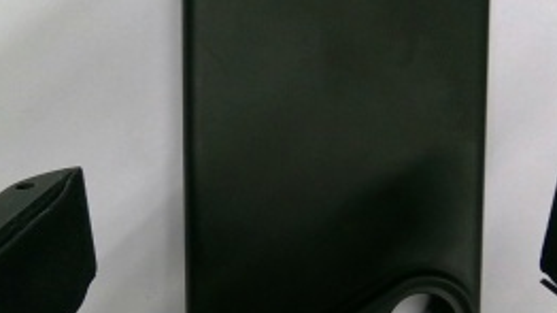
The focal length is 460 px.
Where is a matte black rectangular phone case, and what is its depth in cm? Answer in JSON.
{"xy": [334, 13], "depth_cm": 11.5}
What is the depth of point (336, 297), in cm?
11.9
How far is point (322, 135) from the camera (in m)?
0.12
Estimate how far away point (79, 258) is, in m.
0.08
